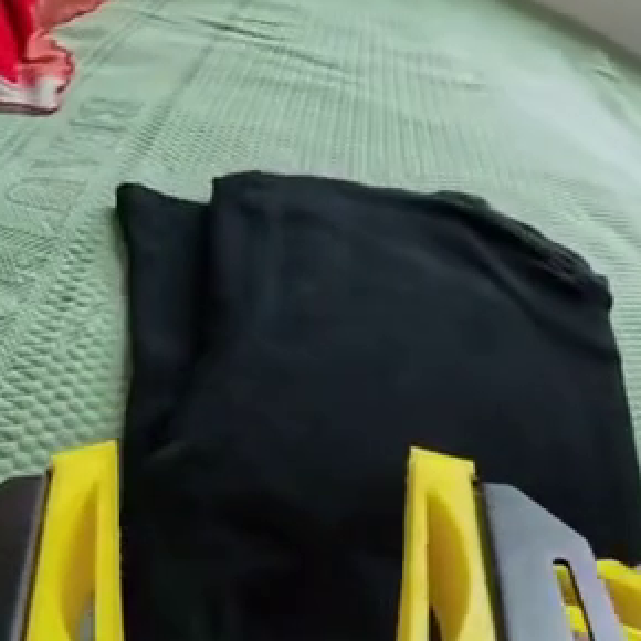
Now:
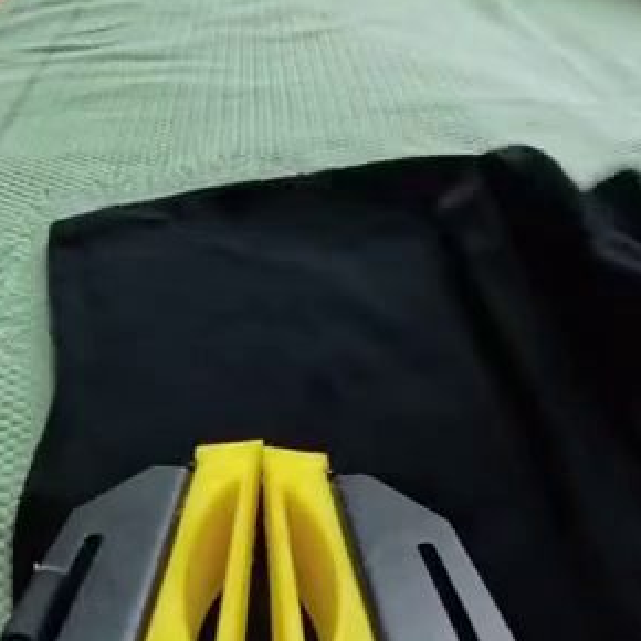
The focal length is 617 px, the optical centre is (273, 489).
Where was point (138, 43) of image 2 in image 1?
[309, 46]
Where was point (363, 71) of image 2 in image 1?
[519, 135]
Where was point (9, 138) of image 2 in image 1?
[190, 96]
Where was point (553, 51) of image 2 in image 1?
out of view
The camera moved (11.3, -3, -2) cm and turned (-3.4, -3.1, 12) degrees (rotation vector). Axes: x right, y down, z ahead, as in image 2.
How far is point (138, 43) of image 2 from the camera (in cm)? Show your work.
Match in image 1: (309, 46)
Lens distortion: too large to triangulate
Estimated depth ≈ 56.8 cm
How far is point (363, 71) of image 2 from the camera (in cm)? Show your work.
Match in image 1: (519, 135)
Lens distortion: too large to triangulate
Estimated depth ≈ 55.9 cm
